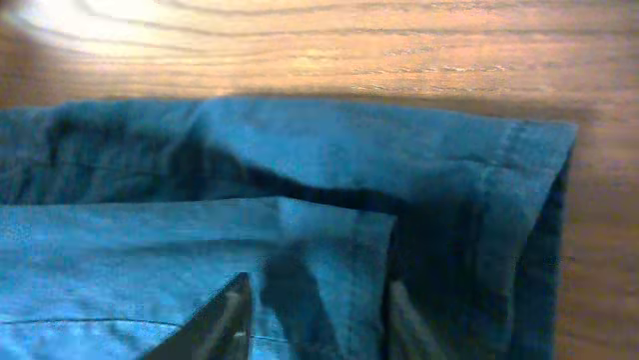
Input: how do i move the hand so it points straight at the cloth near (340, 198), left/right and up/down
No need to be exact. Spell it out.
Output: Right by eight millimetres; up by eighteen millimetres.
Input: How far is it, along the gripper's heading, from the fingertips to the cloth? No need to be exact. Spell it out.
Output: Twenty-nine millimetres.
